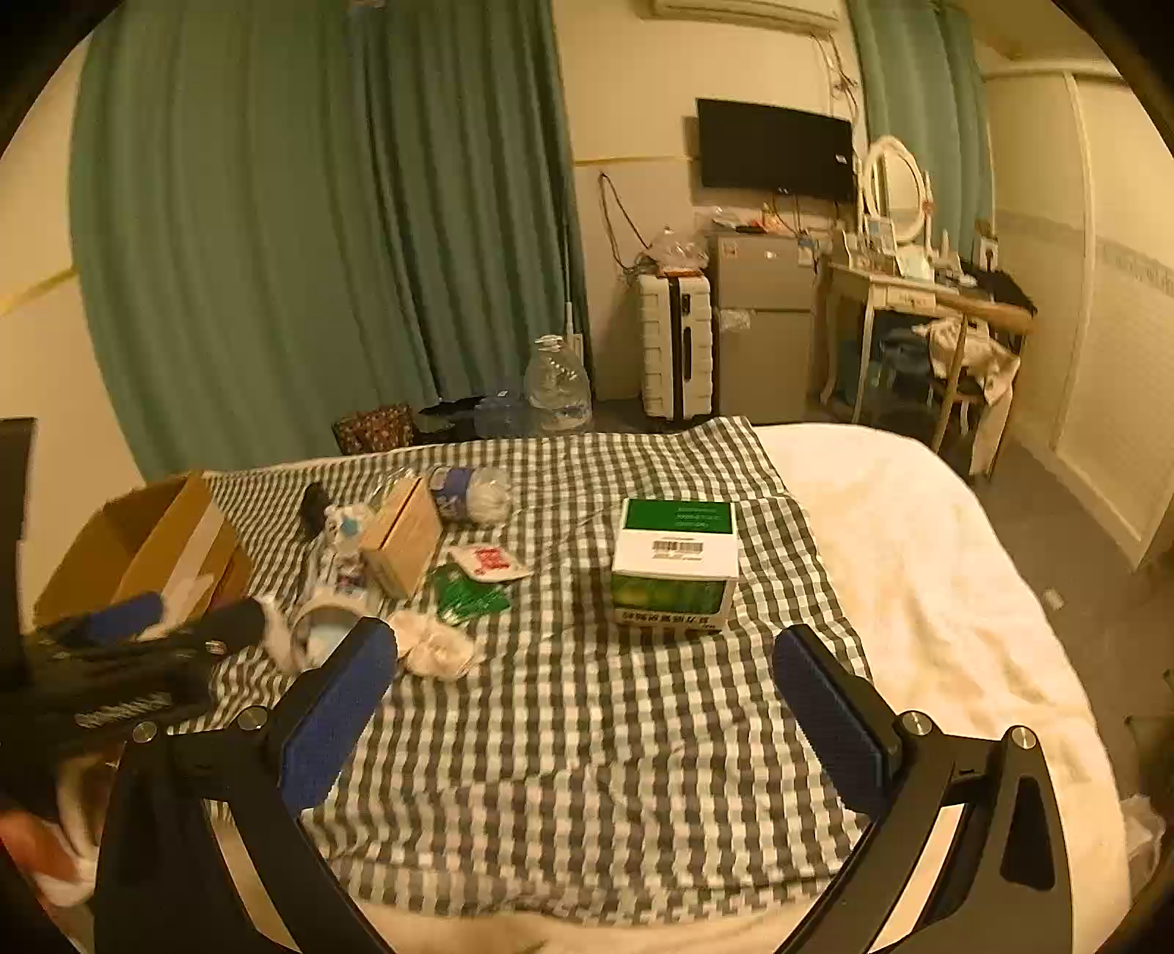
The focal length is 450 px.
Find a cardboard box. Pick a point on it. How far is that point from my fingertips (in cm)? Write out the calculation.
Where the fingertips would meet: pixel (591, 616), depth ~ 12.9 cm
Cardboard box: pixel (674, 564), depth ~ 30.6 cm
Ahead = object depth - fingertip depth = 30.6 - 12.9 = 17.7 cm
Right of the fingertips ~ 5.9 cm
Down from the fingertips ~ 1.4 cm
Straight-line distance = sqrt(ahead**2 + right**2 + down**2) = sqrt(17.7**2 + 5.9**2 + 1.4**2) = 18.7 cm
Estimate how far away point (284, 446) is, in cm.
120.6
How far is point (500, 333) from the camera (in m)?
2.057
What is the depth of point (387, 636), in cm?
9.8
